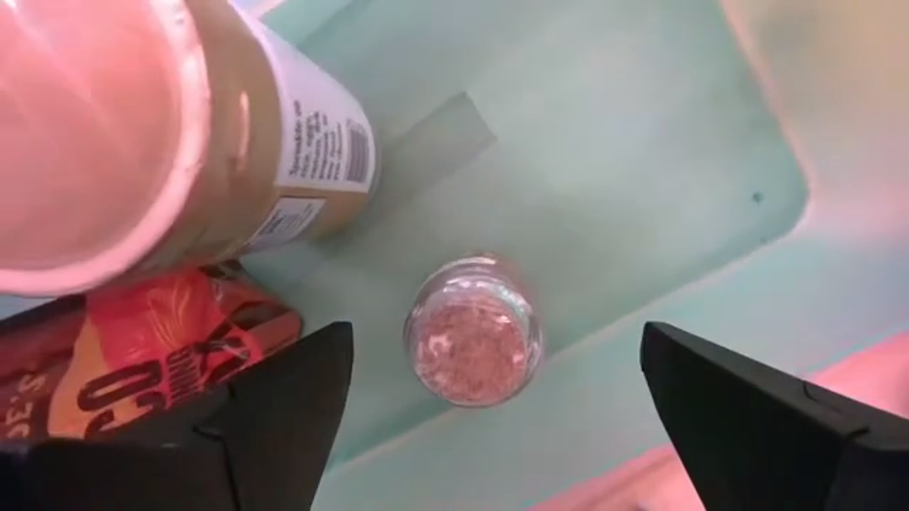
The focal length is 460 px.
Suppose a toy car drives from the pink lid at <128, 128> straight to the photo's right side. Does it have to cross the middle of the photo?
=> yes
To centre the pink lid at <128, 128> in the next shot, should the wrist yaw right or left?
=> left
